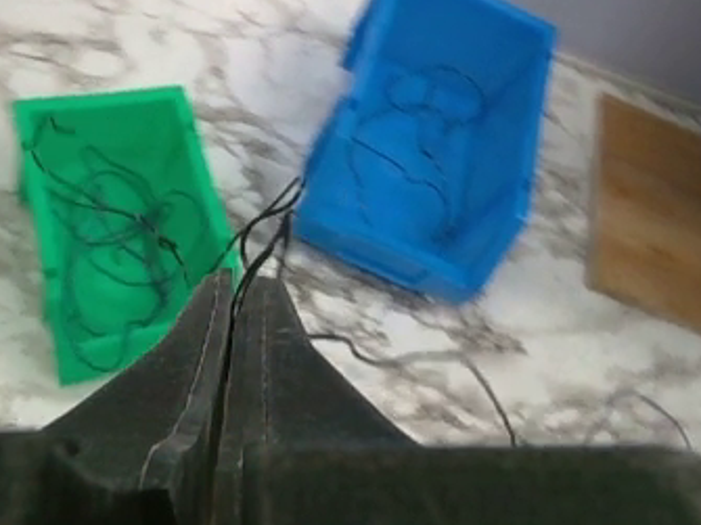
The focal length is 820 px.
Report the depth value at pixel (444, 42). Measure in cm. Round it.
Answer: 72 cm
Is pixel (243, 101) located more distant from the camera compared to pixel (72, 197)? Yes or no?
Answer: Yes
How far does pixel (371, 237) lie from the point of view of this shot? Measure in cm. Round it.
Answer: 60 cm
